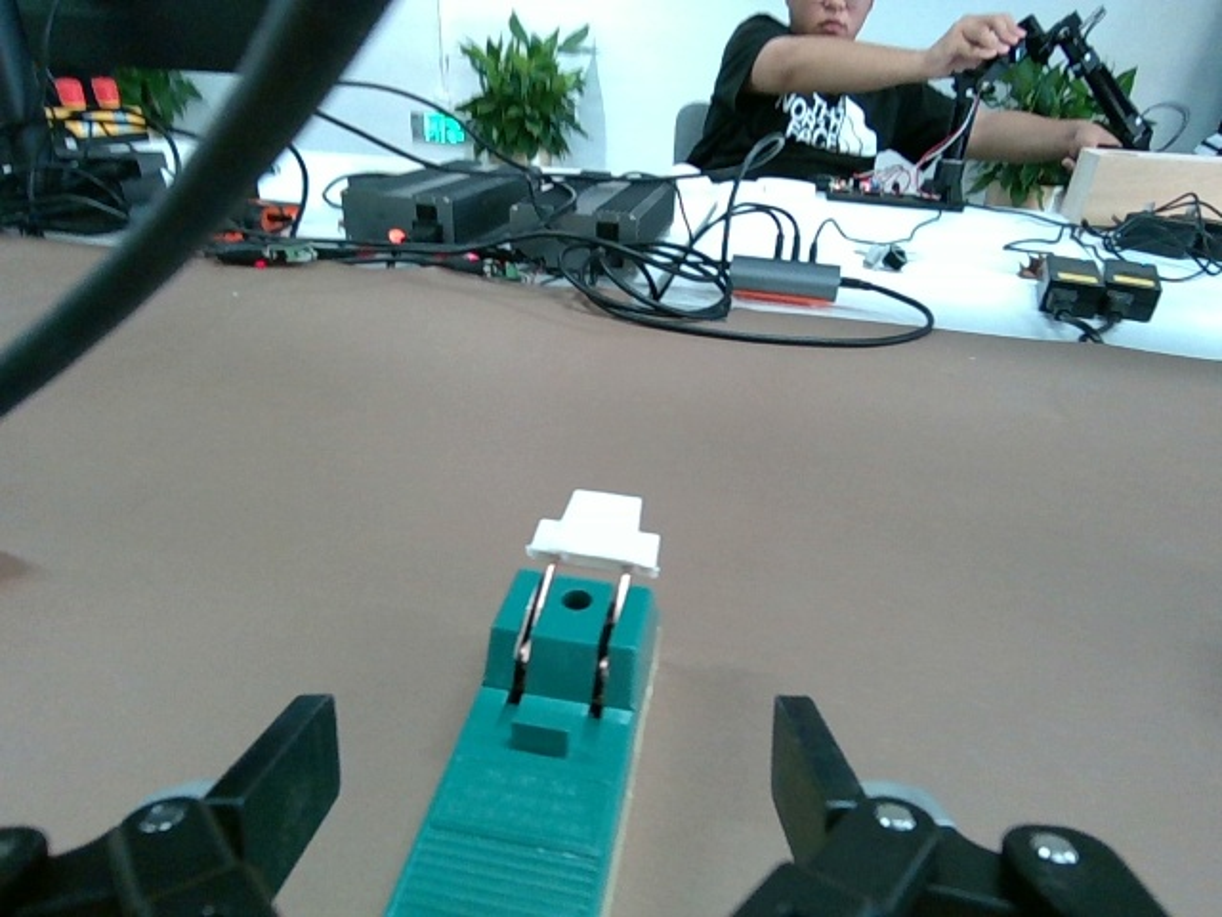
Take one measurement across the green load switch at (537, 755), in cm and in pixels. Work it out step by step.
Real span ≈ 4.4 cm
Edges: (459, 737), (631, 778)
Apparent span = sqrt((631 - 459)^2 + (778 - 737)^2) = 177 px
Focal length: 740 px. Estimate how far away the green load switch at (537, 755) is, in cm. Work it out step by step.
Distance from the camera = focal length * real span / apparent span = 740 * 4.4 / 177 = 18.4 cm
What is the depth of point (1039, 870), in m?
0.094
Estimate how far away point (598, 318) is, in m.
0.572
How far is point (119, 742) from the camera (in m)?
0.220
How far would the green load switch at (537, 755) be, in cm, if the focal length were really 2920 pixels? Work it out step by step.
Distance from the camera = focal length * real span / apparent span = 2920 * 4.4 / 177 = 72.6 cm
